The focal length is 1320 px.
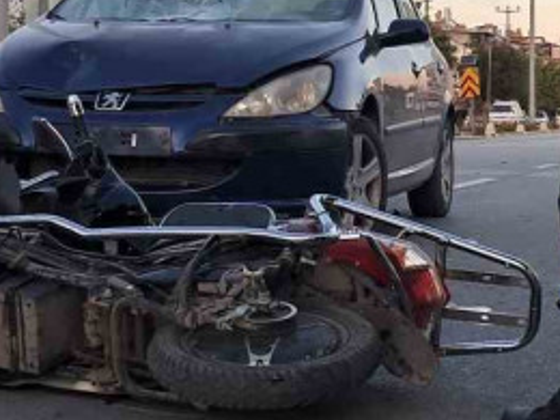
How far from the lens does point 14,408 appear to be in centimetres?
325

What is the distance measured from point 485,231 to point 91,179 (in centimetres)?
394

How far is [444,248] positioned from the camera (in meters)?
3.49

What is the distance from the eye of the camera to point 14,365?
10.6 feet

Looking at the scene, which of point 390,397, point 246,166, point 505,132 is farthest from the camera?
point 505,132

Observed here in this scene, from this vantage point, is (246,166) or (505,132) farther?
(505,132)

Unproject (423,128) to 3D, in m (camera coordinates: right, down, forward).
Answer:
(0.75, -0.43, 6.88)

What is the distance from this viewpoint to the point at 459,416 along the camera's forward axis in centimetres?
323

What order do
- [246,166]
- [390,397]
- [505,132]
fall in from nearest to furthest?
[390,397]
[246,166]
[505,132]

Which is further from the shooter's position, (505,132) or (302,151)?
(505,132)

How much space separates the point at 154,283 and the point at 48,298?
0.87 ft

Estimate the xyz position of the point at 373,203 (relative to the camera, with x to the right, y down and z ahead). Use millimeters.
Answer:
(372, -28, 5238)

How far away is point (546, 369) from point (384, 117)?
210 cm

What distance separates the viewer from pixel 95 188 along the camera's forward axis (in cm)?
373

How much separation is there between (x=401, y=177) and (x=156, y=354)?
11.4ft

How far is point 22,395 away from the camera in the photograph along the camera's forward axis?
3369 millimetres

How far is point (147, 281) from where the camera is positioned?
3.13 meters

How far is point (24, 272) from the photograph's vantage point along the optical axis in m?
3.26

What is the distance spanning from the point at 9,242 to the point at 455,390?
121cm

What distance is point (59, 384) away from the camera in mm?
3291

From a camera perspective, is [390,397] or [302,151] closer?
[390,397]

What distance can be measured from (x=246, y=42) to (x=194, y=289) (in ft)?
5.99

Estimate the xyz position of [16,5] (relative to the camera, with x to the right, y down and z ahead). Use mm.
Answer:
(-9301, -7217, 46099)
